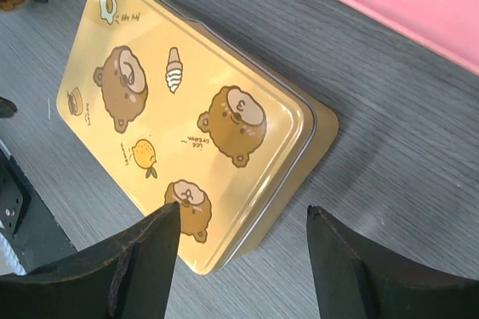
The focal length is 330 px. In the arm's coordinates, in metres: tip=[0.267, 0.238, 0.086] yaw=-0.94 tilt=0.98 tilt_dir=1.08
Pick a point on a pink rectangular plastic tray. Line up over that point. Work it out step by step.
Pink rectangular plastic tray: pixel (459, 12)
Going straight down, the gripper lands at: (271, 206)
Error right in the picture: about 0.081 m
Error up in the picture: about 0.094 m
Picture right, in the arm's axes = (cos(yaw), sin(yaw)) = (cos(-0.94), sin(-0.94)) = (0.590, -0.808)
Picture up, in the arm's axes = (-sin(yaw), cos(yaw)) = (0.808, 0.590)
Move = error right * picture right + error up * picture up = 0.081 * (0.590, -0.808) + 0.094 * (0.808, 0.590) = (0.124, -0.010) m
Goal = tip + move = (0.267, 0.238) + (0.124, -0.010) = (0.391, 0.228) m
Length of the move = sqrt(0.124^2 + (-0.010)^2) = 0.124 m
Already lined up (within 0.02 m)? 0.124 >= 0.02, so no
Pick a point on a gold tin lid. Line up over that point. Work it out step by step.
Gold tin lid: pixel (190, 126)
Going straight down, the gripper lands at: (271, 206)
Error right in the picture: about -0.044 m
Error up in the picture: about 0.042 m
Picture right, in the arm's axes = (cos(yaw), sin(yaw)) = (cos(-0.94), sin(-0.94)) = (0.590, -0.808)
Picture up, in the arm's axes = (-sin(yaw), cos(yaw)) = (0.808, 0.590)
Move = error right * picture right + error up * picture up = -0.044 * (0.590, -0.808) + 0.042 * (0.808, 0.590) = (0.008, 0.060) m
Goal = tip + move = (0.267, 0.238) + (0.008, 0.060) = (0.275, 0.298) m
Length of the move = sqrt(0.008^2 + 0.060^2) = 0.061 m
Already lined up (within 0.02 m)? 0.061 >= 0.02, so no
